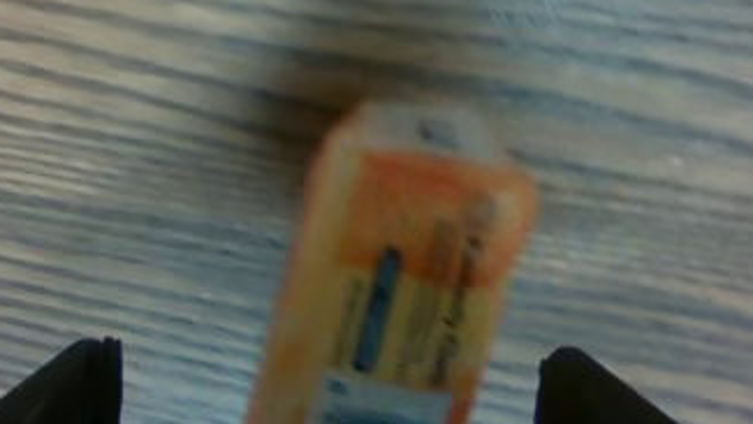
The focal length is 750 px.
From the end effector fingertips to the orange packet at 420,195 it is 29 millimeters.
